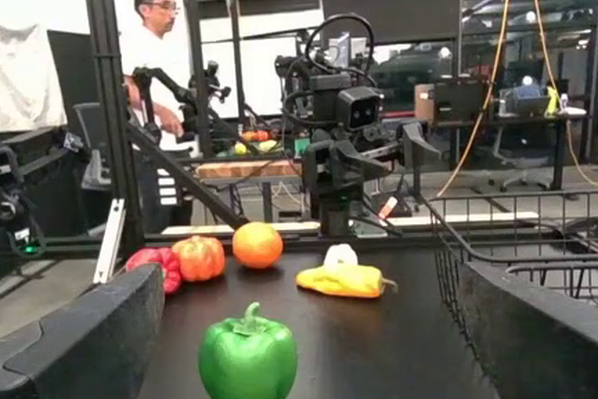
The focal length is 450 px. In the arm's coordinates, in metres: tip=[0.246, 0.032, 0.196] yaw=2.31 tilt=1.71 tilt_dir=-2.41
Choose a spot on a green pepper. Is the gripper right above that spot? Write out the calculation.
Green pepper: pixel (247, 351)
Where the gripper would land: below the image
Offset right in the image ≈ -0.043 m
Offset up in the image ≈ 0.205 m
Image right, in the arm's axes = (cos(yaw), sin(yaw)) = (cos(2.31), sin(2.31)) = (-0.674, 0.739)
Image up, in the arm's axes = (-sin(yaw), cos(yaw)) = (-0.739, -0.674)
Move = offset right × image right + offset up × image up = -0.043 × (-0.674, 0.739) + 0.205 × (-0.739, -0.674) = (-0.123, -0.170) m
Target = tip + move = (0.246, 0.032) + (-0.123, -0.170) = (0.123, -0.138) m
Distance to move = √((-0.123)² + (-0.170)²) = 0.210 m
Lined up (within 0.02 m)? 0.210 ≥ 0.02, so no
